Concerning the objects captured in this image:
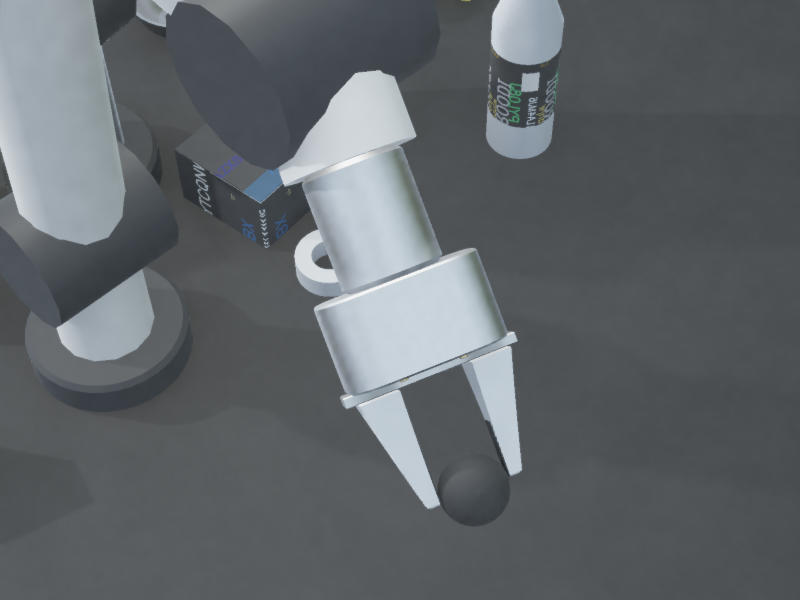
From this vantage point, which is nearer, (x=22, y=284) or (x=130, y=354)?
(x=22, y=284)

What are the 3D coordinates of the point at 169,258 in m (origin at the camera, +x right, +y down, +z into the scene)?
(-0.198, -0.036, 1.198)

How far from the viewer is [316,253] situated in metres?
1.19

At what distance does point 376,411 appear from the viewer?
2.413ft

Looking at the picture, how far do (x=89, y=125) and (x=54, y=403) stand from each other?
30.3 centimetres

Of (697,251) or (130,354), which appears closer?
(130,354)

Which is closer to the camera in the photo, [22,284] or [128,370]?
[22,284]

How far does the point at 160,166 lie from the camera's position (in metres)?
1.25

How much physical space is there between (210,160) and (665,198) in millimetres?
399

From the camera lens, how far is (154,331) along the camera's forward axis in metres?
1.11

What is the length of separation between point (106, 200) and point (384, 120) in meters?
0.31

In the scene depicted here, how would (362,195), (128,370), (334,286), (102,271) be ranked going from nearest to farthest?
(362,195)
(102,271)
(128,370)
(334,286)

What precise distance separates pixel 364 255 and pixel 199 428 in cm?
41.3

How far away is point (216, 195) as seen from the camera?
1.20 meters

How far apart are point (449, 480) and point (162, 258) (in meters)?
0.52

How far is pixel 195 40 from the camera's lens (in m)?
0.72

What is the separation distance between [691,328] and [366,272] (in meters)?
0.49

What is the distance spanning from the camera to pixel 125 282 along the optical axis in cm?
103.9

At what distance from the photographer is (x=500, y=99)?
1216 mm

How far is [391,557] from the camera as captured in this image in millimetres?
1024

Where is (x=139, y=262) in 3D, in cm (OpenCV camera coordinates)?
(-19.0, -2.7, 101.9)

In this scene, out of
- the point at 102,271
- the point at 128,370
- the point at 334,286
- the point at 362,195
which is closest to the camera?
the point at 362,195

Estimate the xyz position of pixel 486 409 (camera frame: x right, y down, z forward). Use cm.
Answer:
(4.7, 5.9, 75.3)
